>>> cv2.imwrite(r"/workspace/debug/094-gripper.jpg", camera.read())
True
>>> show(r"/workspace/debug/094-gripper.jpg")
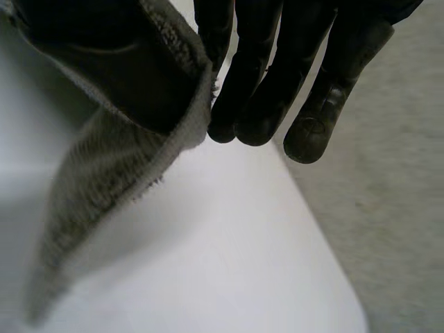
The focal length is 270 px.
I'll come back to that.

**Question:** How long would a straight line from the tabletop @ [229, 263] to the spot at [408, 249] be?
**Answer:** 46.7 centimetres

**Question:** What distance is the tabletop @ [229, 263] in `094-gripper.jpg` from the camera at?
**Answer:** About 32.2 centimetres from the camera.

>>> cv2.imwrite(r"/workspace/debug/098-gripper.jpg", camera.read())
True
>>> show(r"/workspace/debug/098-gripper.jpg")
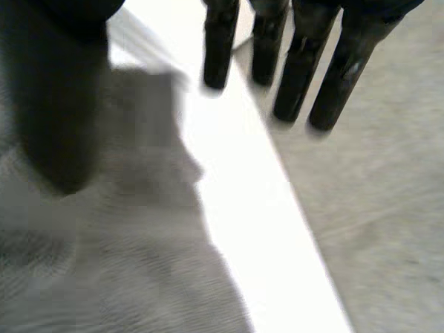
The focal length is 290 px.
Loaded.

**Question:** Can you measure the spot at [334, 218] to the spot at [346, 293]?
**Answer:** approx 14.5 centimetres

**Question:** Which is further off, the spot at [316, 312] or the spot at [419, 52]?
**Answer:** It would be the spot at [419, 52].

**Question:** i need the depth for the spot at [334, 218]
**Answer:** The depth is 61.8 centimetres.

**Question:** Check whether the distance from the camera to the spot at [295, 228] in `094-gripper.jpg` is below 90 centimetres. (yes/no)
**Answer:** yes

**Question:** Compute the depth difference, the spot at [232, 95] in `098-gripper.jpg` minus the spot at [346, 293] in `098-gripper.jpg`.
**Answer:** Roughly 9.4 centimetres farther from the camera.

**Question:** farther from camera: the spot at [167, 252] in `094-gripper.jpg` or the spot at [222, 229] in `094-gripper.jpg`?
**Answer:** I'd go with the spot at [222, 229] in `094-gripper.jpg`.

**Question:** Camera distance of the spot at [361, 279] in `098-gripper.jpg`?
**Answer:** Around 56.7 centimetres.

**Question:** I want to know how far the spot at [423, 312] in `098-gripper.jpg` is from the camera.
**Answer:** It's about 50.5 centimetres away.

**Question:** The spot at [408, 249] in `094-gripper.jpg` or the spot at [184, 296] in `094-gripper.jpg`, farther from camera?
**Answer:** The spot at [408, 249] in `094-gripper.jpg` is further.

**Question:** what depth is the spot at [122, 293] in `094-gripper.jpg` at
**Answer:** The spot at [122, 293] in `094-gripper.jpg` sits about 21.0 centimetres away.

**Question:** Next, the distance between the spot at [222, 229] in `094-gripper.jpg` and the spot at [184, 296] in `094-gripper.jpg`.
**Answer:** That's roughly 10.8 centimetres.

